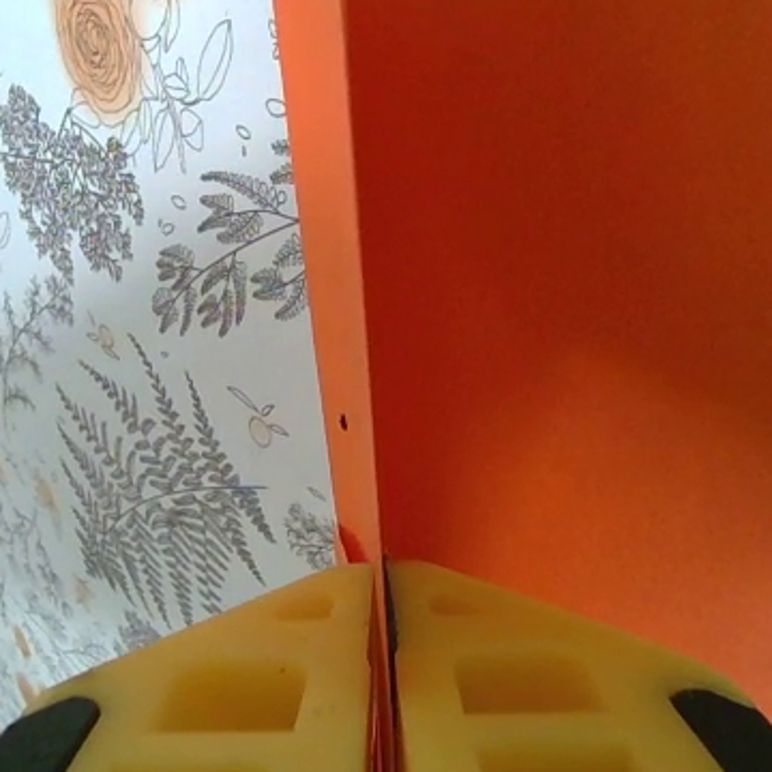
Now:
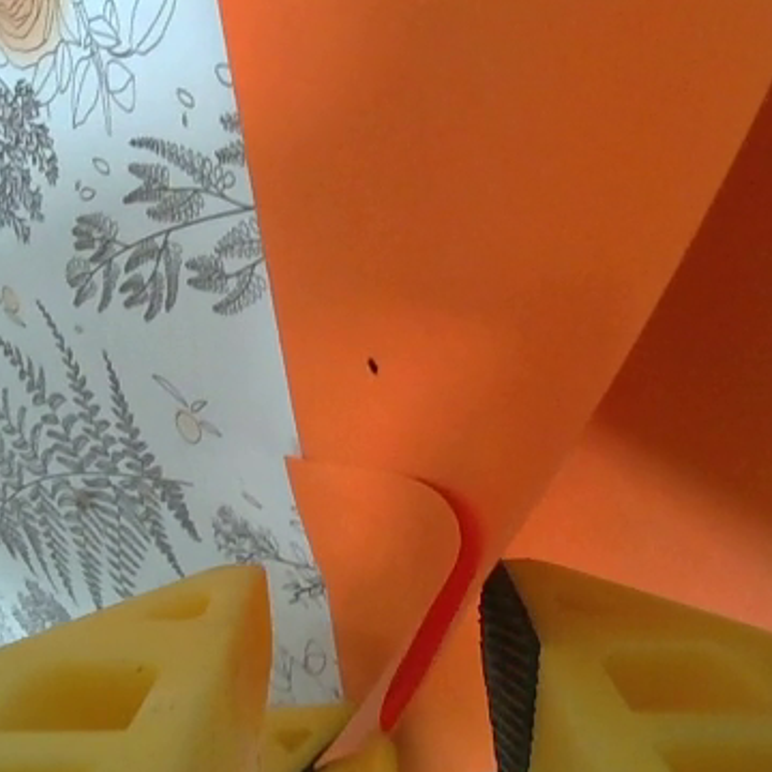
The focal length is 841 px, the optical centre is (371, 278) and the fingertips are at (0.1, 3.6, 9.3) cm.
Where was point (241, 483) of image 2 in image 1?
[307, 479]
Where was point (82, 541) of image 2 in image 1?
[173, 562]
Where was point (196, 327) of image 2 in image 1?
[261, 335]
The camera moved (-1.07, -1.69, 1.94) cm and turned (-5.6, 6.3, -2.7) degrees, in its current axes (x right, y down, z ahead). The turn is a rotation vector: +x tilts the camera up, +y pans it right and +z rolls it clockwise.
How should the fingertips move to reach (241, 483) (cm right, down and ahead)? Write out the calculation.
Same point in image 1: (307, 479)
Lens distortion: small
With the camera's turn undone = (307, 479) rotated by (5.6, -6.3, 2.7) degrees = (207, 391)
Disparity in y = 391 − 483 = -92 px
Pixels from centre = 391 − 278 = 113 px
Depth = (focal length × move down − pixels from centre × move ahead) ÷ disparity = (841 × (-1.69) − 113 × 1.94) ÷ (-92) = (-1421.29 − 219.22) ÷ (-92) = -1640.51 ÷ (-92) = 17.8 cm
Right of the camera = (x − centre x) × depth ÷ focal length = (241 − 371) × 17.8 ÷ 841 = -2.8 cm
Down from the camera = (y − centre y) × depth ÷ focal length = (483 − 278) × 17.8 ÷ 841 = 4.3 cm
Offset = (right, down, depth) − fingertips = (-2.8, 4.3, 17.8) − (0.1, 3.6, 9.3) = (-2.9, 0.7, 8.5) cm
Is that point where the fingertips would close? no
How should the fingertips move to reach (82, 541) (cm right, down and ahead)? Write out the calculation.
Same point in image 1: (173, 562)
Lens distortion: small
With the camera's turn undone = (173, 562) rotated by (5.6, -6.3, 2.7) degrees = (68, 469)
Disparity in y = 469 − 541 = -72 px
Pixels from centre = 469 − 278 = 191 px
Depth = (focal length × move down − pixels from centre × move ahead) ÷ disparity = (841 × (-1.69) − 191 × 1.94) ÷ (-72) = (-1421.29 − 370.54) ÷ (-72) = -1791.83 ÷ (-72) = 24.9 cm
Right of the camera = (x − centre x) × depth ÷ focal length = (82 − 371) × 24.9 ÷ 841 = -8.6 cm
Down from the camera = (y − centre y) × depth ÷ focal length = (541 − 278) × 24.9 ÷ 841 = 7.8 cm
Offset = (right, down, depth) − fingertips = (-8.6, 7.8, 24.9) − (0.1, 3.6, 9.3) = (-8.7, 4.2, 15.6) cm
Is that point where the fingertips would close? no
